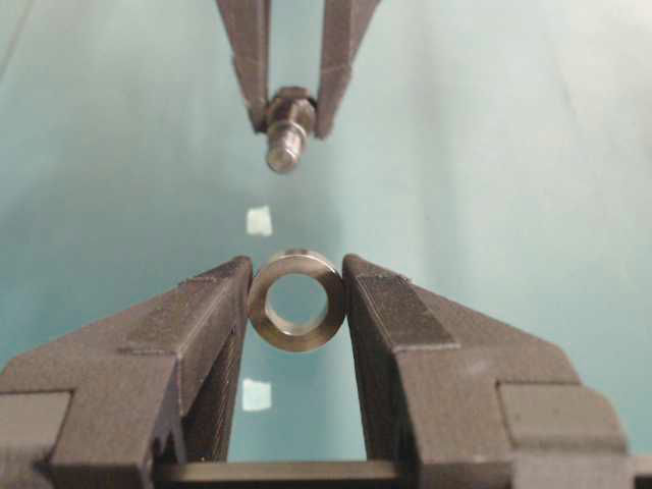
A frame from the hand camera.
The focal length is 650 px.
**Question:** Compute the depth of the point at (121, 381) in camera coordinates.
**Answer:** About 7.4 centimeters

**Question:** Camera distance of the point at (596, 23)?
**Answer:** About 35.4 centimeters

**Question:** Please identify which of the point at (394, 303) and the point at (17, 170) is nearest the camera.
**Answer:** The point at (394, 303)

